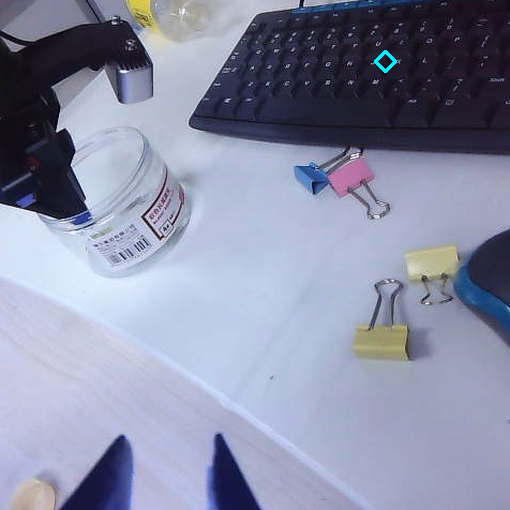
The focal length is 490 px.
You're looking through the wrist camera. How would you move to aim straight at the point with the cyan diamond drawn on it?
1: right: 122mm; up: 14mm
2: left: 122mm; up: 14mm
1

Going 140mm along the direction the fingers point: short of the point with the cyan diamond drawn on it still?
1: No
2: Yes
2

